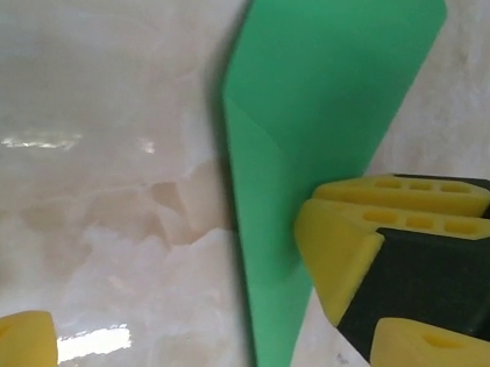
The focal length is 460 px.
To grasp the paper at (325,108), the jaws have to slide right.
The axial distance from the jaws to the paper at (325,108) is 10 centimetres.
